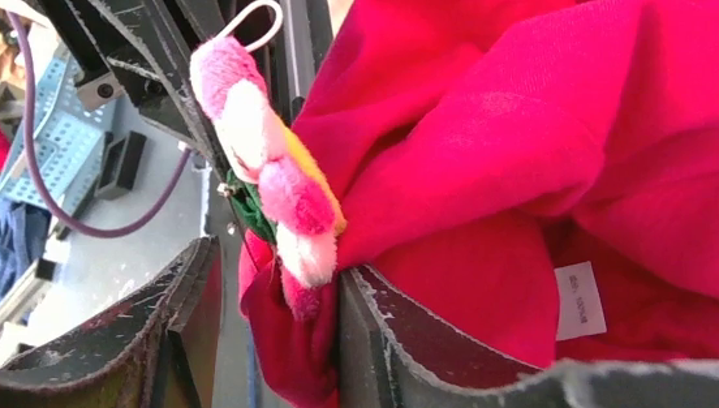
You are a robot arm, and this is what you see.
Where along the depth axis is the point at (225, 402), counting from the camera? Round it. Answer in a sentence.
The camera is separated from the point at (225, 402) by 14 in.
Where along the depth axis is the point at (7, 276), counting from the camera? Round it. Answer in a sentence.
The camera is separated from the point at (7, 276) by 43 in.
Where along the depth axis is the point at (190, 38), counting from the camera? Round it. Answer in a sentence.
The camera is separated from the point at (190, 38) by 6 in.
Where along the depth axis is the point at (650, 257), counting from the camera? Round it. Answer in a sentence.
The camera is separated from the point at (650, 257) by 7 in.
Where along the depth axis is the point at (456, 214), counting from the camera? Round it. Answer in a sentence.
The camera is separated from the point at (456, 214) by 5 in.
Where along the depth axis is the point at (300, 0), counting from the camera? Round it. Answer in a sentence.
The camera is separated from the point at (300, 0) by 19 in.
